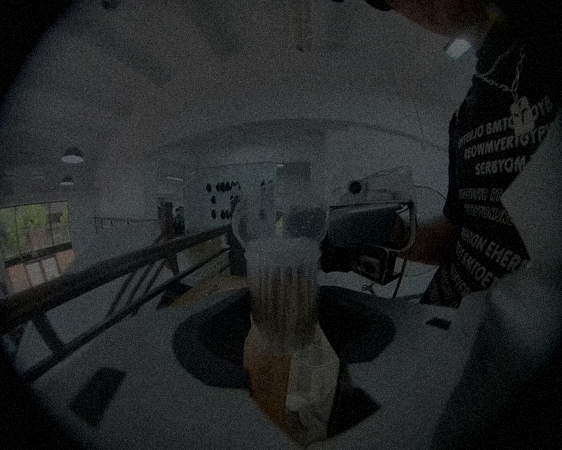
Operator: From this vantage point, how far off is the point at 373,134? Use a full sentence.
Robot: The point at 373,134 appears at a camera distance of 1.14 m.
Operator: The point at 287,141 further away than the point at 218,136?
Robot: Yes.
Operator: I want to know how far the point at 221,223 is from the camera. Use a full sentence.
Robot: The z-distance from the camera to the point at 221,223 is 3.55 m.
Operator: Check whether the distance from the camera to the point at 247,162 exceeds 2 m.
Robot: Yes.
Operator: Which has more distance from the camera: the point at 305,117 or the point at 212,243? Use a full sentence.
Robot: Between the point at 212,243 and the point at 305,117, the more distant from the lens is the point at 212,243.
